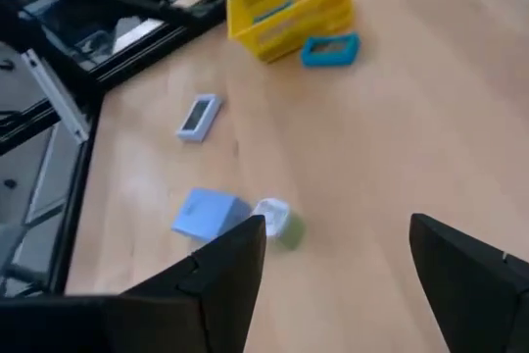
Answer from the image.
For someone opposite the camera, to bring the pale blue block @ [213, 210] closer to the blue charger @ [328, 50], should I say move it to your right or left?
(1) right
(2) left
(2) left
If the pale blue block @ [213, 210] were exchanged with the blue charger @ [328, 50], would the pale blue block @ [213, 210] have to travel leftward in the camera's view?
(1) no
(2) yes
(1) no
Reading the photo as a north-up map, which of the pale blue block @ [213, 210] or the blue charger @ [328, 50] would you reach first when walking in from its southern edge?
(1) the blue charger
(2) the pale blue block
(2) the pale blue block
